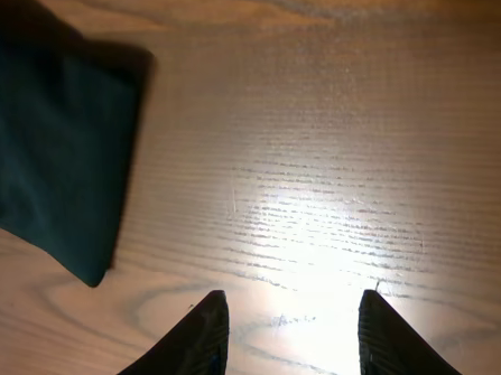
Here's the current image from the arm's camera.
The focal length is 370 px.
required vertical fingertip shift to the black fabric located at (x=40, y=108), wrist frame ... Up: 17 mm
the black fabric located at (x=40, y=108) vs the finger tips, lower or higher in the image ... Higher
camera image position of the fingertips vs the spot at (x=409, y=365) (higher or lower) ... Higher
